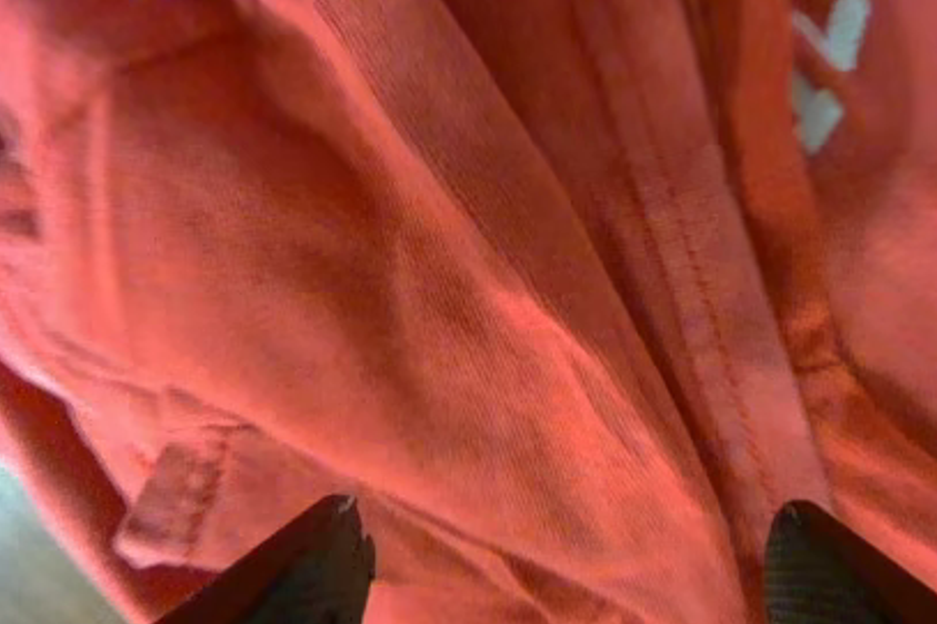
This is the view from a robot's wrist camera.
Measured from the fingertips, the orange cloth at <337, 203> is 6.0 centimeters away.
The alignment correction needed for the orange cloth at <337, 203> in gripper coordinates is 3.5 centimeters to the left and 3.1 centimeters up.
